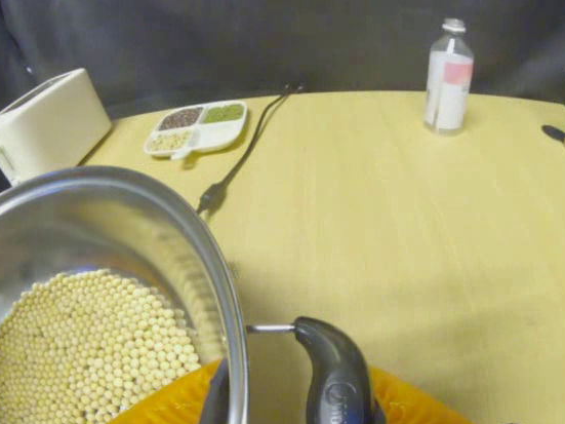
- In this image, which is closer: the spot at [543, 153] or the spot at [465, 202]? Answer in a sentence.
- The spot at [465, 202] is closest.
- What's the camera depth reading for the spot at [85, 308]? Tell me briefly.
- About 0.188 meters.
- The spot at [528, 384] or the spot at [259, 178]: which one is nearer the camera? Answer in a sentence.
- I'd say the spot at [528, 384].
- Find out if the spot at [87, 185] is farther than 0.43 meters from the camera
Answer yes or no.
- no
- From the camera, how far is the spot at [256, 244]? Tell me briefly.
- About 0.322 meters from the camera.
